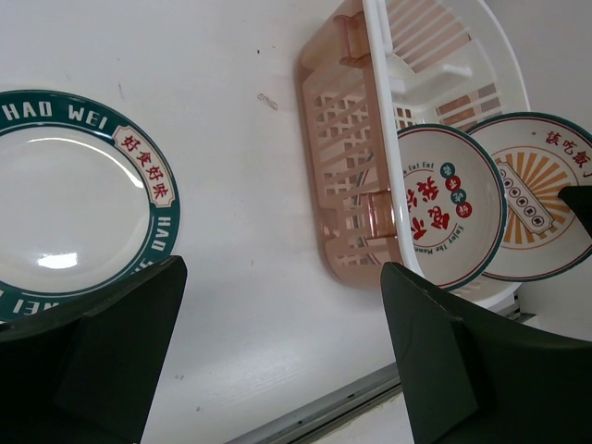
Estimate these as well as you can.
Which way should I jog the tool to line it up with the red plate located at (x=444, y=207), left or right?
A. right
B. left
A
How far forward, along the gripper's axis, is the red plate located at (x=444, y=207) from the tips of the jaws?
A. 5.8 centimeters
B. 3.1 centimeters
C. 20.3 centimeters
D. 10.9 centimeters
C
